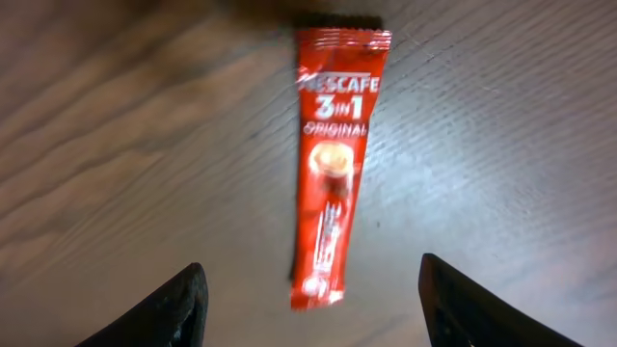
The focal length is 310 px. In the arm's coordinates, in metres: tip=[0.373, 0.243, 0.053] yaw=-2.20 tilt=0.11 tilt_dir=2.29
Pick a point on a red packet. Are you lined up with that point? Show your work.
Red packet: pixel (343, 53)
Spot straight below the gripper: (309, 187)
Offset right in the image ≈ 0.013 m
Offset up in the image ≈ 0.057 m
Image right, in the arm's axes = (cos(yaw), sin(yaw)) = (cos(-2.20), sin(-2.20)) = (-0.589, -0.808)
Image up, in the arm's axes = (-sin(yaw), cos(yaw)) = (0.808, -0.589)
Move = offset right * image right + offset up * image up = 0.013 * (-0.589, -0.808) + 0.057 * (0.808, -0.589) = (0.038, -0.044) m
Goal = tip + move = (0.373, 0.243) + (0.038, -0.044) = (0.411, 0.199) m
Length of the move = sqrt(0.038^2 + (-0.044)^2) = 0.058 m
Lined up (within 0.02 m)? 0.058 >= 0.02, so no
